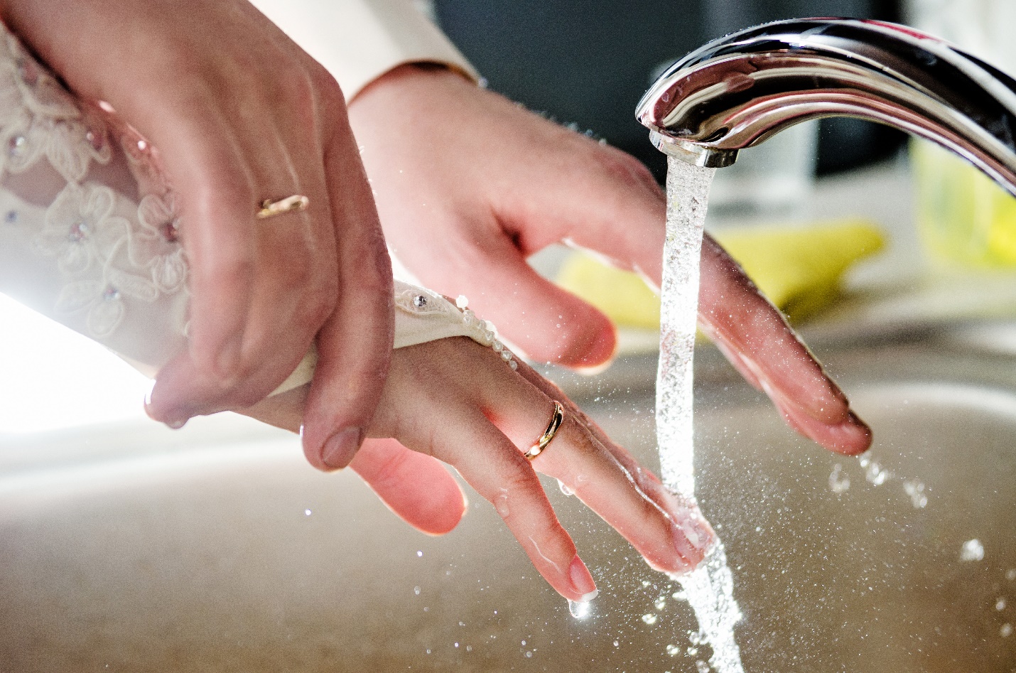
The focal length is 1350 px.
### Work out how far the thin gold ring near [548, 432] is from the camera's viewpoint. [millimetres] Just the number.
411

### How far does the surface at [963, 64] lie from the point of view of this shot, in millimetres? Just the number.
307

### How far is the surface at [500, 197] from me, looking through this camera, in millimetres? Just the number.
492

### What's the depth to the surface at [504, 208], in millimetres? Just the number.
493

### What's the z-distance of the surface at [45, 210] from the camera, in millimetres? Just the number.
351

